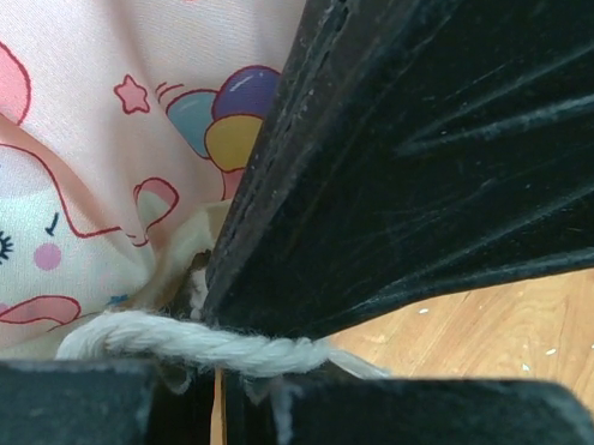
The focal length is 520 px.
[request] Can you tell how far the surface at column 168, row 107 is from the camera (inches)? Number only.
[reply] 3.4
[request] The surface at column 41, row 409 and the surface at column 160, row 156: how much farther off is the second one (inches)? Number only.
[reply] 2.2
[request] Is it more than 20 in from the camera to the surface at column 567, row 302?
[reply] No
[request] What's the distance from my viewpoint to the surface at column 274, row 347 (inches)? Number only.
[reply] 3.2
